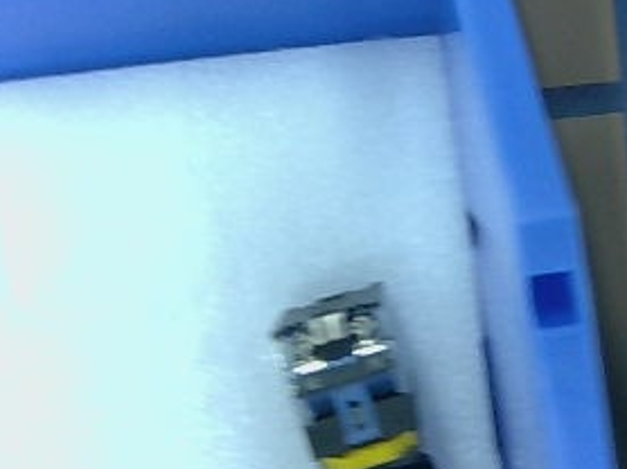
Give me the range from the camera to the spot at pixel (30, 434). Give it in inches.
12.4
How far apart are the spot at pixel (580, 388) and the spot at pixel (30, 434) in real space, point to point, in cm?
17.9
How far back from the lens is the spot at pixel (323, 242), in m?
0.304
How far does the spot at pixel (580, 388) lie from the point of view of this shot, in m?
0.191
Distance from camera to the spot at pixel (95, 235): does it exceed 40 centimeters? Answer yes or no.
No
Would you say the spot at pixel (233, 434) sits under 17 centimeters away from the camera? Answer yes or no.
No
